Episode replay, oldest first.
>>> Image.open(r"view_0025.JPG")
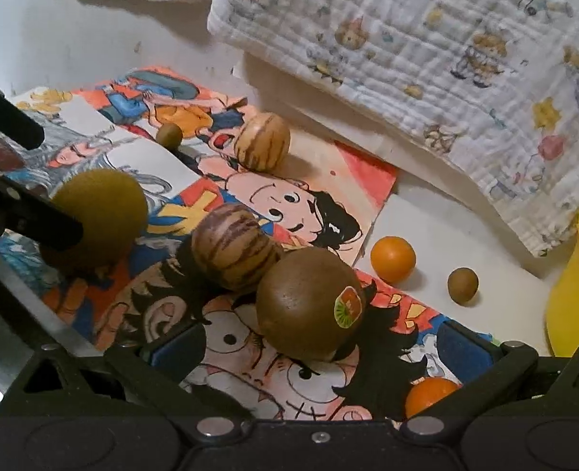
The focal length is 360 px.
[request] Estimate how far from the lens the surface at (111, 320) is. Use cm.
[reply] Depth: 17.6 cm.
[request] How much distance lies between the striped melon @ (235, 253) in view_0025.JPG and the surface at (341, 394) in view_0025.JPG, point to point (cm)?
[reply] Looks like 9.6 cm.
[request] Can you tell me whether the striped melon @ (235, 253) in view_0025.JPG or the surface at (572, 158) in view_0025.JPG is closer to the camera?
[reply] The striped melon @ (235, 253) in view_0025.JPG, it seems.
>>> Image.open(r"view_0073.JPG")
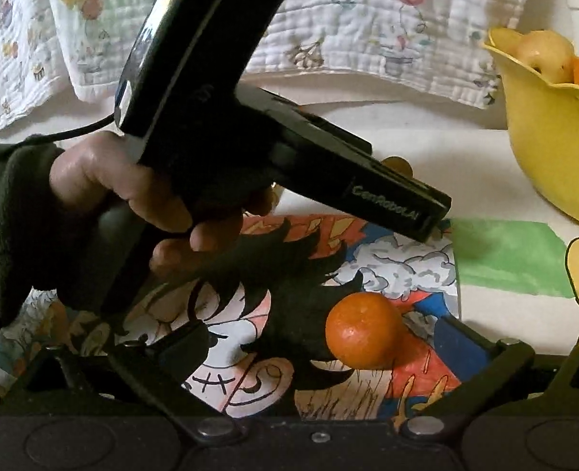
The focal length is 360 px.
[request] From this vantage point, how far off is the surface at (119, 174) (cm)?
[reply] That's 12.7 cm.
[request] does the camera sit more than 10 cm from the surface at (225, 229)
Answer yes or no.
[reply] Yes.
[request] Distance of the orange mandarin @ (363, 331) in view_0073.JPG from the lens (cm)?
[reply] Its depth is about 13.8 cm.
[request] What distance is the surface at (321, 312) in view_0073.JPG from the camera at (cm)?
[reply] 17.7 cm from the camera.
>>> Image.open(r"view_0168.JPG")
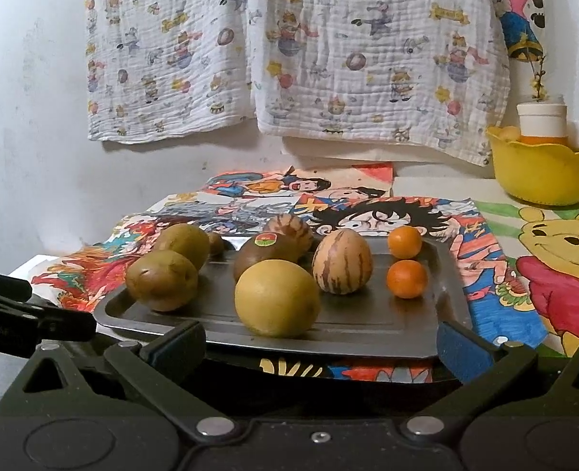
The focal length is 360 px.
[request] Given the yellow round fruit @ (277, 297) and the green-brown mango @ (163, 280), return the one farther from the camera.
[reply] The green-brown mango, by depth.
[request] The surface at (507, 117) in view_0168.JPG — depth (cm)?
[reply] I'd estimate 53.9 cm.
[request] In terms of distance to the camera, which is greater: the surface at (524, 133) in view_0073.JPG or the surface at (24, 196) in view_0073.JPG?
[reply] The surface at (524, 133) in view_0073.JPG is the more distant one.
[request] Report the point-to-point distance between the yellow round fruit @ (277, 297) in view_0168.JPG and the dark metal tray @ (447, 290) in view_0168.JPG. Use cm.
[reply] It comes to 13.6 cm.
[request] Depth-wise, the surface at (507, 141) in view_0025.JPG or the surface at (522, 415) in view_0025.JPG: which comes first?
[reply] the surface at (522, 415) in view_0025.JPG
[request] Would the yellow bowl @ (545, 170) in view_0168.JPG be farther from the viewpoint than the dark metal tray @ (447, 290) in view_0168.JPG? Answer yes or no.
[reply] Yes.
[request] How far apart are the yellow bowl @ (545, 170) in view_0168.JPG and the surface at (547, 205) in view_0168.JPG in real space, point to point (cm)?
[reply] About 7.7 cm apart.
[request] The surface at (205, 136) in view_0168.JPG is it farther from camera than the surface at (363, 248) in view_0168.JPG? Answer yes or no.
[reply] Yes.
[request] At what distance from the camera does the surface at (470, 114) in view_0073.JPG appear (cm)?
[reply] Estimated at 29.2 cm.
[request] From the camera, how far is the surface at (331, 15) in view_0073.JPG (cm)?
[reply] About 25.8 cm.
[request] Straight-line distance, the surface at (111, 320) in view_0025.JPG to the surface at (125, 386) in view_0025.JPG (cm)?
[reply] About 12.1 cm, straight-line.
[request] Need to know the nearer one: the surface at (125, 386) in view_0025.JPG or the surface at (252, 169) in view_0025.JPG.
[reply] The surface at (125, 386) in view_0025.JPG.
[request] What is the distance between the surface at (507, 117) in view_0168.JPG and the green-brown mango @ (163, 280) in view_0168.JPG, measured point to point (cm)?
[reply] It comes to 61.5 cm.
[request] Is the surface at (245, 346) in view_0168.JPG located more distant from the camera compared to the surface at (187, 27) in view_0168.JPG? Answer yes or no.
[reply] No.
